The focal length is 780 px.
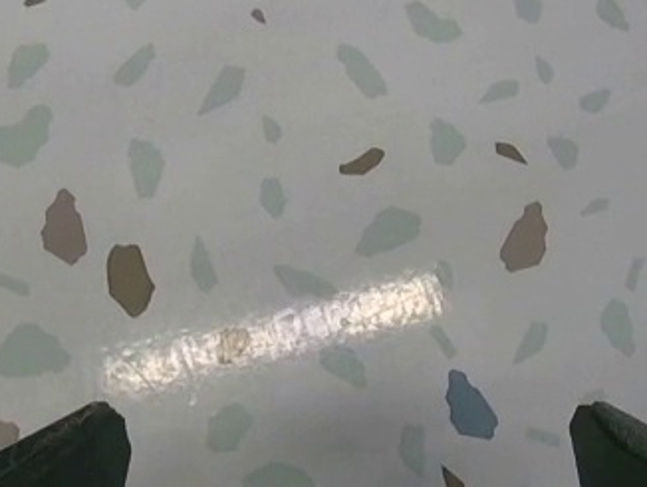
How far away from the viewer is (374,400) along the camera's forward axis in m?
0.219

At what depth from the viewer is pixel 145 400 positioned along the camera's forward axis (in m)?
0.214

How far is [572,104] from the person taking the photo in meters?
0.244

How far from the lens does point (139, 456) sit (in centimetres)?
21.0

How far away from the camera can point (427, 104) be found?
0.240m

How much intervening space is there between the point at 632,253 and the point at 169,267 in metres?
0.138

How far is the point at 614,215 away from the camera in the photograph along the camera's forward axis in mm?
237

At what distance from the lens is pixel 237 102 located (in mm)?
235

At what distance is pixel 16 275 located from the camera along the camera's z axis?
0.716ft

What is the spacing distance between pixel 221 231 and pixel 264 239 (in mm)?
13

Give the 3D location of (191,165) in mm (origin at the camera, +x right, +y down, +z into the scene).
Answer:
(-38, -22, 229)

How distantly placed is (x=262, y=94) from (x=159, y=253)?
5.6cm

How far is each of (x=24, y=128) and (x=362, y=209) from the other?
0.098 m

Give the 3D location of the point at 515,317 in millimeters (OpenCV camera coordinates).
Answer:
(56, 22, 227)

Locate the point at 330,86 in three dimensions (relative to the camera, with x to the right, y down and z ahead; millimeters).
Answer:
(2, -46, 238)

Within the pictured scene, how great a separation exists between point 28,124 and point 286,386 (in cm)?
10.4

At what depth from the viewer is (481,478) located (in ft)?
0.710

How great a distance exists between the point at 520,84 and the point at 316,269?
0.086 m
